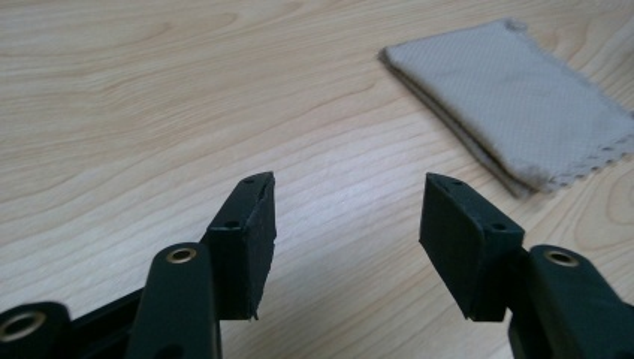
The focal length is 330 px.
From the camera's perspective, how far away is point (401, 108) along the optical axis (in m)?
0.187

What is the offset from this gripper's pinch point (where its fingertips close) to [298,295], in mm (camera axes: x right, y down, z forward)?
(-17, 36, 8)

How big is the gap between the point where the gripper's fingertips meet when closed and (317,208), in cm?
3.1

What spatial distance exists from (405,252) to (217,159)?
9.4 centimetres

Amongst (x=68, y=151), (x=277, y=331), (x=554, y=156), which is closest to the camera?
(x=277, y=331)

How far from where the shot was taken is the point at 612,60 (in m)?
0.250

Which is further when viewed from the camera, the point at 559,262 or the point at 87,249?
the point at 87,249

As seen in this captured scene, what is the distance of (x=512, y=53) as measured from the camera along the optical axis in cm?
23.6

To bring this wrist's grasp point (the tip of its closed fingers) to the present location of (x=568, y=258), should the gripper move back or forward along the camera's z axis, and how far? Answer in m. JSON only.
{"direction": "back", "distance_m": 0.049}

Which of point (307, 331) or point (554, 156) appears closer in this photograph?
point (307, 331)

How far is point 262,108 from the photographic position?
0.564 feet

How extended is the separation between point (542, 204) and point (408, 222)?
0.241 ft

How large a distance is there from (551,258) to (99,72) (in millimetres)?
207

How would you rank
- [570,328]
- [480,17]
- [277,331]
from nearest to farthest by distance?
[570,328]
[277,331]
[480,17]

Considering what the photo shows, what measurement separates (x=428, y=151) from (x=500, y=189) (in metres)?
0.040

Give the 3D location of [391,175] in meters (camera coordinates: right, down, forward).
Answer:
(0.036, -0.002, 0.159)

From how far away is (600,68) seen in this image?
243 millimetres

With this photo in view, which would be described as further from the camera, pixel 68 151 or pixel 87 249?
pixel 68 151

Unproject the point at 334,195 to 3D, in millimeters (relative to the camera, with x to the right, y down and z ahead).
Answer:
(8, 7, 148)

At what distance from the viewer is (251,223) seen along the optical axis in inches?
2.93

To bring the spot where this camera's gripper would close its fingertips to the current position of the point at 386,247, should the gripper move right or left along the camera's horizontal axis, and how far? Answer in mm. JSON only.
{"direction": "right", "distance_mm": 20}

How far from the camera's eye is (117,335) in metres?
0.061

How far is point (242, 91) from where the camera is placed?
0.581ft

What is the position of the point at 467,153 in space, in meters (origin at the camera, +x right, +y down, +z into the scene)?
(0.081, -0.014, 0.175)

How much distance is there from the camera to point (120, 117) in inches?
6.14

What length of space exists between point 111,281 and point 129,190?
0.038 m

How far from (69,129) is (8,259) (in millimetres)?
62
